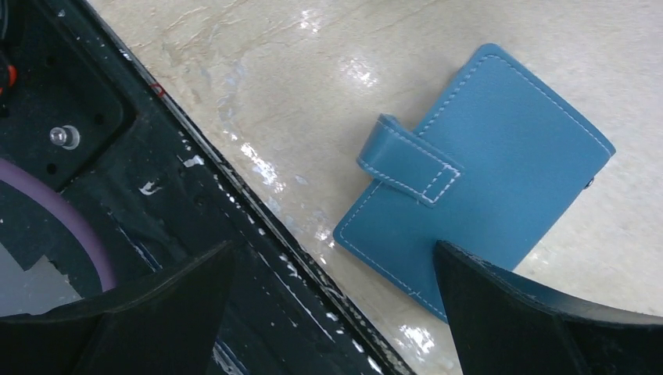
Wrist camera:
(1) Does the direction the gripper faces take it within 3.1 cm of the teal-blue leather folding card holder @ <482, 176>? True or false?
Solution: false
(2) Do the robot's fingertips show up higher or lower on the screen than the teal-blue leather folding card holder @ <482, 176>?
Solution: lower
